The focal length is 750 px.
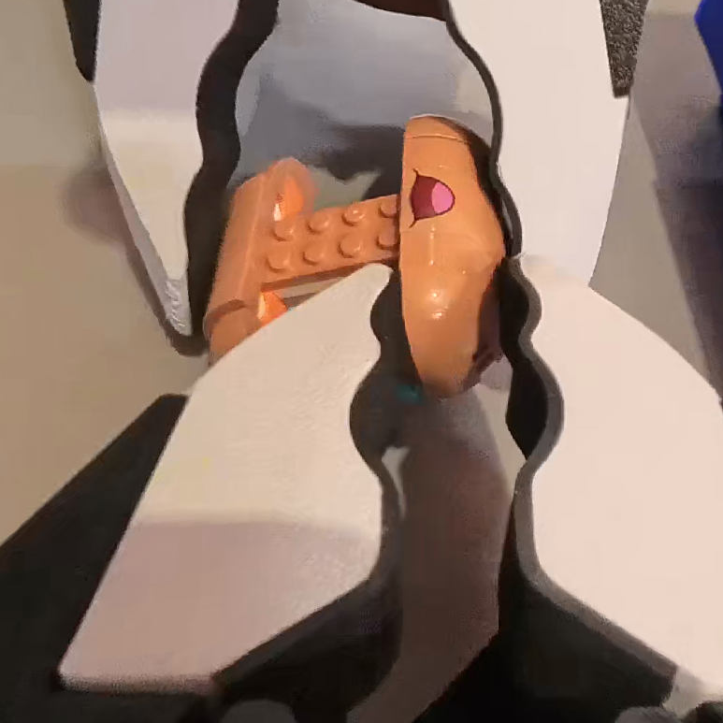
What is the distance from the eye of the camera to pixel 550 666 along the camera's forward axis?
7.3 cm

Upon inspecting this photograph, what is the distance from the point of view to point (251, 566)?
7.6cm

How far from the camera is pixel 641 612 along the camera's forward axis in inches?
2.68

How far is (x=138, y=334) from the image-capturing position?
19.4 centimetres

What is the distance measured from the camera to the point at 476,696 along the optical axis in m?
0.156
